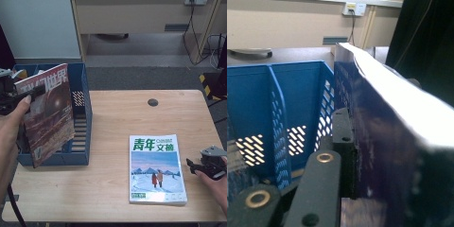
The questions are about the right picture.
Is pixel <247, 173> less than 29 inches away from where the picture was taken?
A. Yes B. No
A.
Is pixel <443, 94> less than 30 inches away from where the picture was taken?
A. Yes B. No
B.
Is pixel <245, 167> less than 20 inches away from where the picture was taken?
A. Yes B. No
A.
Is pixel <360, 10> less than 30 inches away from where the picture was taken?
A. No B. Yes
A.
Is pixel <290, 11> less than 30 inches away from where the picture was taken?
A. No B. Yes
A.
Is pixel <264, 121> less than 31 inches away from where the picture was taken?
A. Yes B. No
A.
